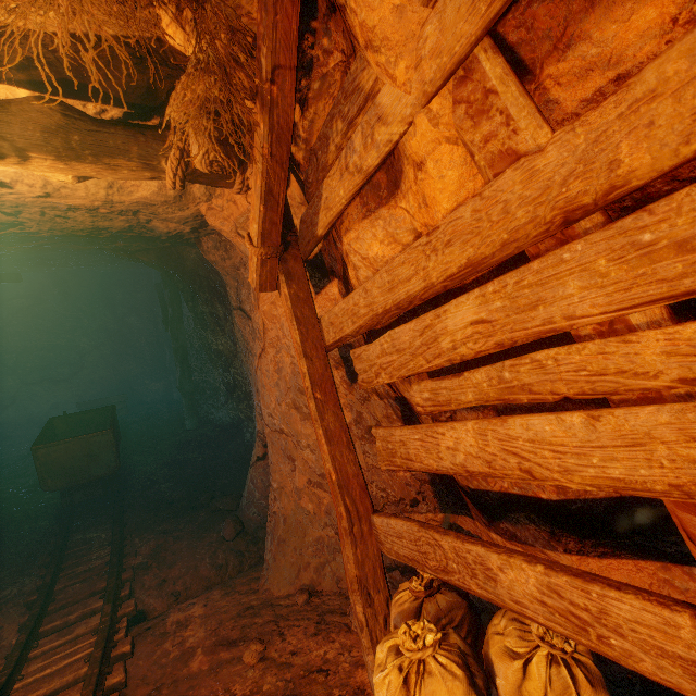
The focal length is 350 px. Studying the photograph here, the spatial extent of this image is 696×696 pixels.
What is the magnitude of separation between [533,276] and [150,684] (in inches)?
156

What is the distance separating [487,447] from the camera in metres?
1.38

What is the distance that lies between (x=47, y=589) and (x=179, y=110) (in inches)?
217

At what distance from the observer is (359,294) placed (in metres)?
1.95

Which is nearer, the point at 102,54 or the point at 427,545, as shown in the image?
the point at 427,545

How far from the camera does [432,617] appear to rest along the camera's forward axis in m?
1.86

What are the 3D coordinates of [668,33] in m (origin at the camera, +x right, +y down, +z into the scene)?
(0.91, -0.89, 0.99)

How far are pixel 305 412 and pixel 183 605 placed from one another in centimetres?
256

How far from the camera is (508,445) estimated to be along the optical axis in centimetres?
129

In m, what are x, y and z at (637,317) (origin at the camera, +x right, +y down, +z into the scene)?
(0.80, -0.09, 0.96)

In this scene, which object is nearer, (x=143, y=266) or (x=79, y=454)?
(x=79, y=454)

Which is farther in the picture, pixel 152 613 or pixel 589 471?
pixel 152 613

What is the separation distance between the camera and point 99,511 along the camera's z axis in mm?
5883

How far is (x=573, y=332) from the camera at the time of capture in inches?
43.9

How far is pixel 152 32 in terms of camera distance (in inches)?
81.4

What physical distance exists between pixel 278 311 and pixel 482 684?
10.6ft

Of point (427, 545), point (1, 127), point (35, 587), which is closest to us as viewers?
point (427, 545)

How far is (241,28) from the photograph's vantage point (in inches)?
73.2

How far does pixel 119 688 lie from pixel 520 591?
3325 millimetres

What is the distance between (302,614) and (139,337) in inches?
453

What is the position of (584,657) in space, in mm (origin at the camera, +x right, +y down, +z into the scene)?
(1026, 1341, 1509)

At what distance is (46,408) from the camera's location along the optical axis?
10898mm

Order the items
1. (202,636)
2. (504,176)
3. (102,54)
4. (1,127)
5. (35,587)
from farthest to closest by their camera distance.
(35,587)
(202,636)
(102,54)
(1,127)
(504,176)
